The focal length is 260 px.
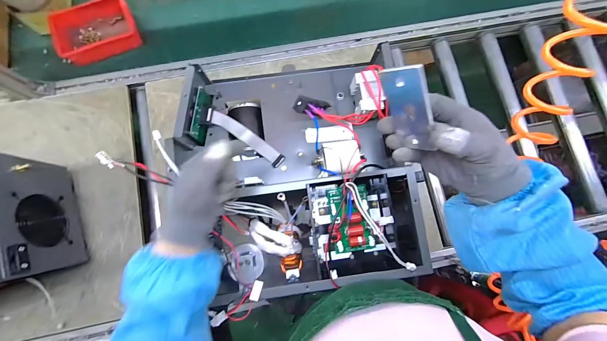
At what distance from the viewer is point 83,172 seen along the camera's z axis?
2.164ft

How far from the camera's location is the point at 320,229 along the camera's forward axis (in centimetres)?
47.8

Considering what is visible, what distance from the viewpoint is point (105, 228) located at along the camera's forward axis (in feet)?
2.14

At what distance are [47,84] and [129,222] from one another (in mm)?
451

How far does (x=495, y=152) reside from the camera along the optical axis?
24.7cm

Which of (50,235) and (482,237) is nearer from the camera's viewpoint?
(482,237)

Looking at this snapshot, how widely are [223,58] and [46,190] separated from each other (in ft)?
1.70

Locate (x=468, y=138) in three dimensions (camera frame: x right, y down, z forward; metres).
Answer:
(0.156, -0.030, 0.246)

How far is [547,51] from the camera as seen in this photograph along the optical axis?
0.33m

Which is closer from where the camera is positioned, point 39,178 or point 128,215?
point 39,178

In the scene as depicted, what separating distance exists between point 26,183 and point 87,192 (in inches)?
5.34

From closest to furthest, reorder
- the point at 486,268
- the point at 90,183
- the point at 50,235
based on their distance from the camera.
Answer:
the point at 486,268 < the point at 50,235 < the point at 90,183

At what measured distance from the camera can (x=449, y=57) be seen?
2.512 ft

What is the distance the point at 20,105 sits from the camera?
688 millimetres

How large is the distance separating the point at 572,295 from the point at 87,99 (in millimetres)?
1035

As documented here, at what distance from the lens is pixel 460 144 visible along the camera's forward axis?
246mm

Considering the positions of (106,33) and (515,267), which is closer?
(515,267)

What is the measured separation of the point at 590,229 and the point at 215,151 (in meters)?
1.01

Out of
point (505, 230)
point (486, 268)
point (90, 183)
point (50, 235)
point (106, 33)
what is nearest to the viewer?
point (505, 230)

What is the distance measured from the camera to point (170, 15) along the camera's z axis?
74.5 centimetres

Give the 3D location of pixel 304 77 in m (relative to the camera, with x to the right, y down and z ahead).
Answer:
(0.003, -0.201, 0.562)

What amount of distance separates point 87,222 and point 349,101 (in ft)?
2.30

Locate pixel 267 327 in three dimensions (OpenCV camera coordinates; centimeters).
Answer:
(-7.4, 32.3, 53.3)
